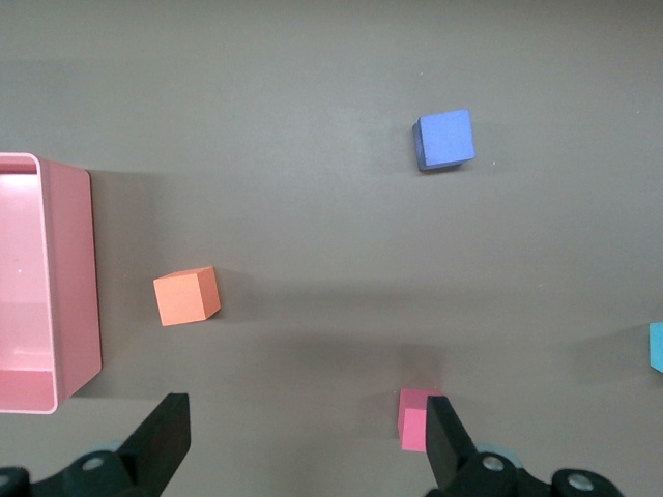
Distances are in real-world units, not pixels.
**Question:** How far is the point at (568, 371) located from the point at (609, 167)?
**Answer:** 284mm

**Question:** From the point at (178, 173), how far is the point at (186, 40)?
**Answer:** 178mm

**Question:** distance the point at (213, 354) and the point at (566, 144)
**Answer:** 567mm

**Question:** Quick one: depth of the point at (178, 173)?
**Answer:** 559mm

